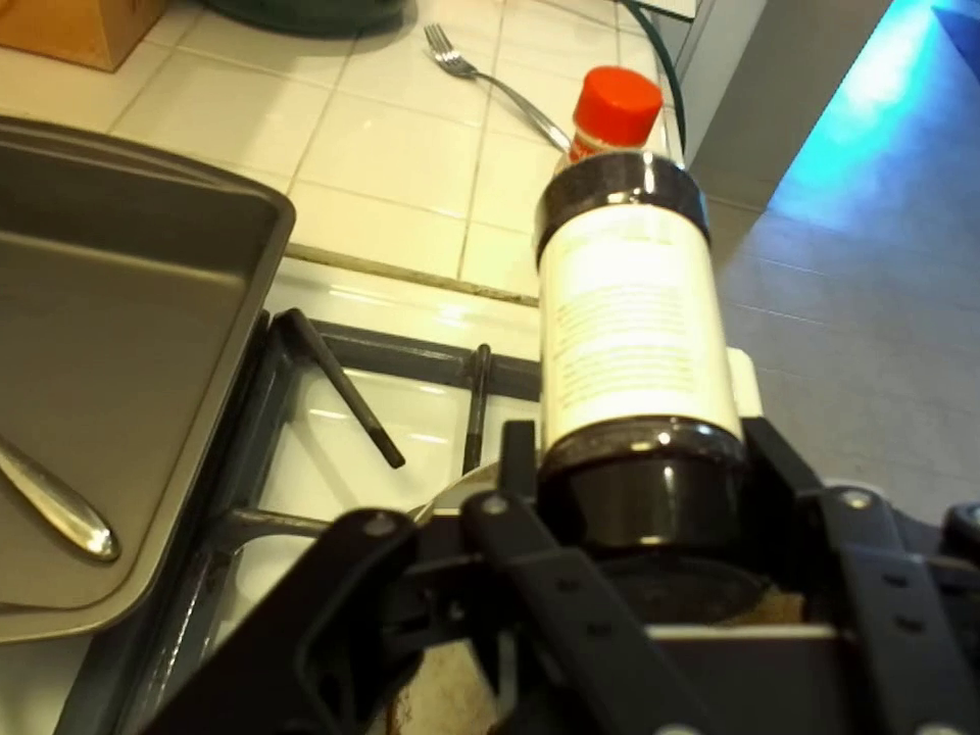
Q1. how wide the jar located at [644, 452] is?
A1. 4.0 cm

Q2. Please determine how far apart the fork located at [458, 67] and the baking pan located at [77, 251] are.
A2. 34.1 cm

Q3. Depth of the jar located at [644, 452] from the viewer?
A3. 13.8 cm

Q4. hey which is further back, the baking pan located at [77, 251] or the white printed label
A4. the baking pan

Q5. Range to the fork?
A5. 59.8 cm

